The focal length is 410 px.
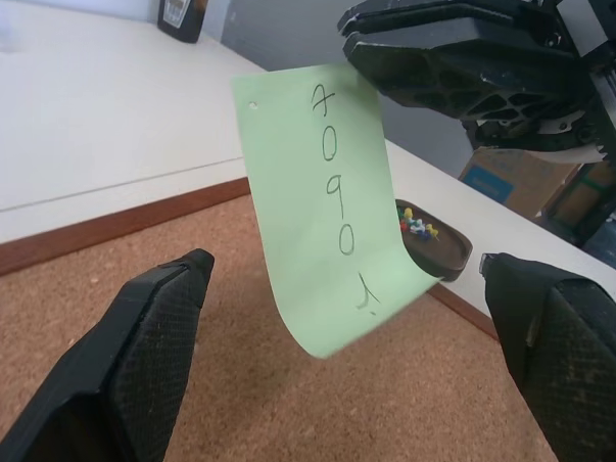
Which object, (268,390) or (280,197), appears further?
(268,390)

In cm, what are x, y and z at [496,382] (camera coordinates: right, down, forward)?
(11.1, 9.0, 23.4)

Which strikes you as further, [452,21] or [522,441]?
[522,441]

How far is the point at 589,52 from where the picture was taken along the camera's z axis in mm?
111

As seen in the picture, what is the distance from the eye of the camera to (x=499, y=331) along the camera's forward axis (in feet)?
0.307

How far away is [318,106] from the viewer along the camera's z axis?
11.9 cm

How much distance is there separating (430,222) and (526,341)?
325 mm

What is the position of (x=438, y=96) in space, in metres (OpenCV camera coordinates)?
(0.036, -0.037, 0.109)

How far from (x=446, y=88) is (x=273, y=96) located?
46 millimetres

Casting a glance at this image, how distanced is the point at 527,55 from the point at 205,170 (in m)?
0.278

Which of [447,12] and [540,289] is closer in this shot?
[540,289]

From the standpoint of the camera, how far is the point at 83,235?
0.679 feet

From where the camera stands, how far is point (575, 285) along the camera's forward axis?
72 millimetres

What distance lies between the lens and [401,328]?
0.244 m

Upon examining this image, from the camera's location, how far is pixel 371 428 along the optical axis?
17.8 cm

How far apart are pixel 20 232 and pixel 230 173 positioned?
0.569ft

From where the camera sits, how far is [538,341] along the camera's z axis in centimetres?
7.6
